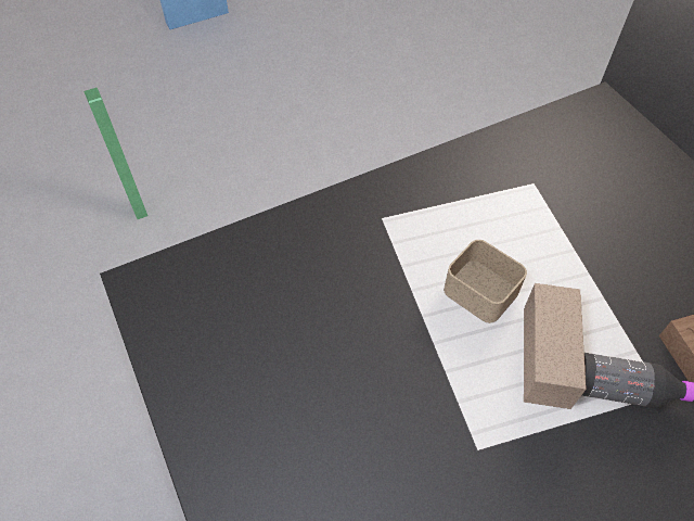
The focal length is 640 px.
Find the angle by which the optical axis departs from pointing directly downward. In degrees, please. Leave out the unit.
35
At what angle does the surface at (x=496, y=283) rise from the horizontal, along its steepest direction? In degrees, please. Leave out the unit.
0
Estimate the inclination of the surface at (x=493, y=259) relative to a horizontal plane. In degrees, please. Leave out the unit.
90
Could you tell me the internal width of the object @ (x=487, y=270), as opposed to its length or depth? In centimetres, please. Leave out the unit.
9
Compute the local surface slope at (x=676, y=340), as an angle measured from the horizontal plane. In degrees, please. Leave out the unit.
89
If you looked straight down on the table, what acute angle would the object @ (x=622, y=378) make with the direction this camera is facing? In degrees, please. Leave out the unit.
80
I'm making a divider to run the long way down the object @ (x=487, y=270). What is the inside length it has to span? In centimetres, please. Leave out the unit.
11
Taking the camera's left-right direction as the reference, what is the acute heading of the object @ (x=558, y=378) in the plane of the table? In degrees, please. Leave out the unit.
81
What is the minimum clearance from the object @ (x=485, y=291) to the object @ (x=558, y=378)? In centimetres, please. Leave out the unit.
2
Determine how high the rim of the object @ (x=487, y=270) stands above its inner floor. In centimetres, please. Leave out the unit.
6
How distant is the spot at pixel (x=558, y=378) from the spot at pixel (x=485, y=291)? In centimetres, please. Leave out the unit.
23
